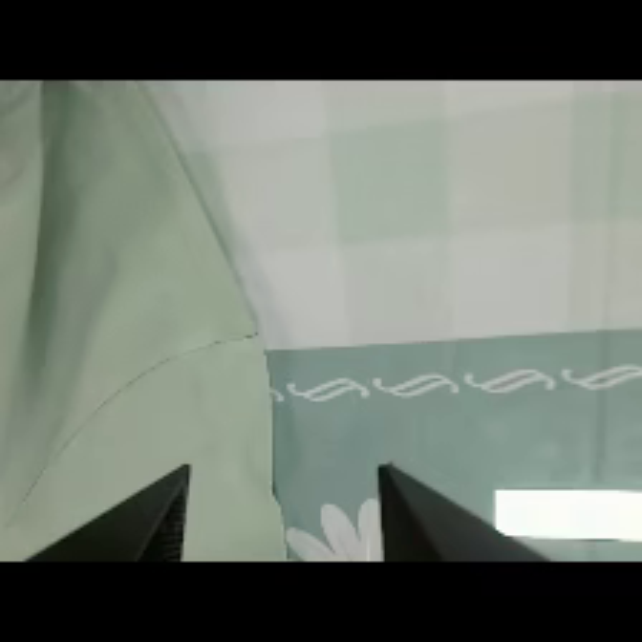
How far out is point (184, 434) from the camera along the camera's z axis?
0.31 meters

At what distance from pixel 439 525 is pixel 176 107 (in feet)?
0.61

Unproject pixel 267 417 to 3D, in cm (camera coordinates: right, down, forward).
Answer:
(-0.5, 2.8, 30.0)

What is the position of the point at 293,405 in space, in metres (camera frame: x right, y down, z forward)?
(0.007, 0.022, 0.296)

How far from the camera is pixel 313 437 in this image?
300 millimetres

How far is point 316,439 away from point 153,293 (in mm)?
98

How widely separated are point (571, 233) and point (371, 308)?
8.1 centimetres

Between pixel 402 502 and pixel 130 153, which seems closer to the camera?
pixel 402 502

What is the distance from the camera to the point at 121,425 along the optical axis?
316 millimetres

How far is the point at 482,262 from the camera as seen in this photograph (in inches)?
10.20

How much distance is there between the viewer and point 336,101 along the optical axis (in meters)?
0.25

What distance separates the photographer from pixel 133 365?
0.30 meters

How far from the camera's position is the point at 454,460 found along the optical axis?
292 mm

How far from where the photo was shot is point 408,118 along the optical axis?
24.5 centimetres

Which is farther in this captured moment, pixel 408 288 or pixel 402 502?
pixel 408 288

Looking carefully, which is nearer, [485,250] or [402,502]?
[402,502]

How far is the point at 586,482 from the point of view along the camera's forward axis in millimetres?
285

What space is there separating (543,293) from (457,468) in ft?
0.28

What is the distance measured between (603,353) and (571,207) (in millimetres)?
63

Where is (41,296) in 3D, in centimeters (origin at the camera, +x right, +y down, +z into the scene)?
(-10.7, -2.7, 29.7)

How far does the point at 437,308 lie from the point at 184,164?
11.7cm
